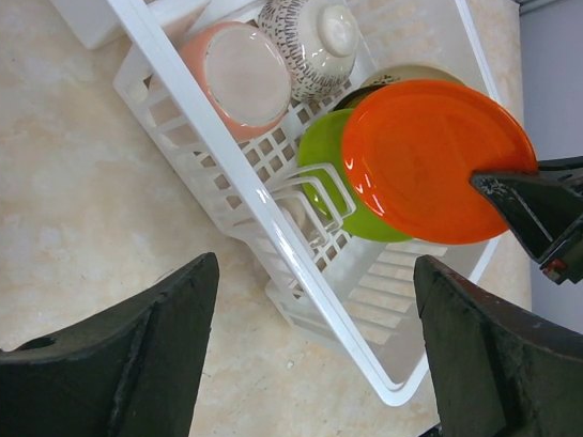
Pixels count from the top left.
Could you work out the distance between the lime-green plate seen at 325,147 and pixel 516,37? ~612 mm
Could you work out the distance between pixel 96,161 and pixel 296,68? ~197 mm
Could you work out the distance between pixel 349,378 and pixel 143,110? ~371 mm
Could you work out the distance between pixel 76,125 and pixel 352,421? ~431 mm
